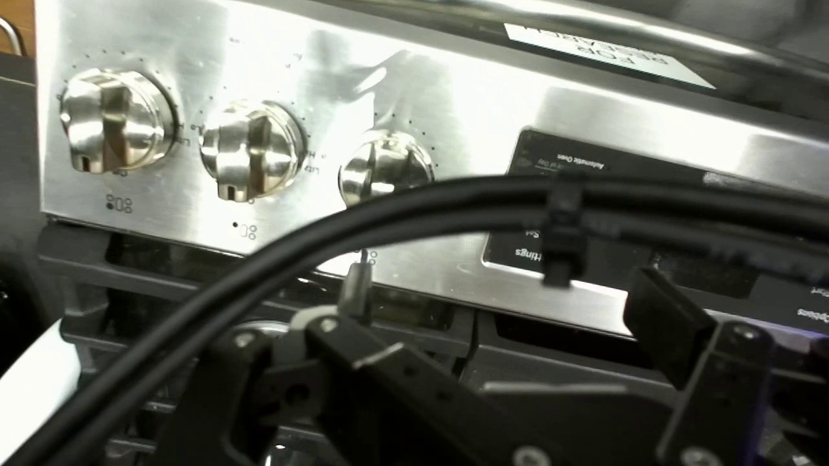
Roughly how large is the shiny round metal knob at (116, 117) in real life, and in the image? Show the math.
True span ≈ 4.8 cm
Edges: (105, 69), (129, 168)
Span in pixels = √((129 - 105)² + (168 - 69)²) = 102 px
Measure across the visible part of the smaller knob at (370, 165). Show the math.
True span ≈ 4.6 cm
Edges: (338, 175), (425, 150)
Span in pixels = √((425 - 338)² + (175 - 150)²) = 91 px
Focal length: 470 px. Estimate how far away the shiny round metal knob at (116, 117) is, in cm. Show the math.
Distance from the camera = focal length · true span / span in pixels = 470 · 4.8 / 102 = 22.1 cm
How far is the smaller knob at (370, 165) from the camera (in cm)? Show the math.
Distance from the camera = focal length · true span / span in pixels = 470 · 4.6 / 91 = 23.8 cm
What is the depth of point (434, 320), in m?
0.288
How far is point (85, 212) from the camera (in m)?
0.269
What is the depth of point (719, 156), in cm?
25.0
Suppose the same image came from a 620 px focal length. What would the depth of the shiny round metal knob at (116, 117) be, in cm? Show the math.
Distance from the camera = focal length · true span / span in pixels = 620 · 4.8 / 102 = 29.2 cm
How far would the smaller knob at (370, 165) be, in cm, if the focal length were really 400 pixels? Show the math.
Distance from the camera = focal length · true span / span in pixels = 400 · 4.6 / 91 = 20.2 cm
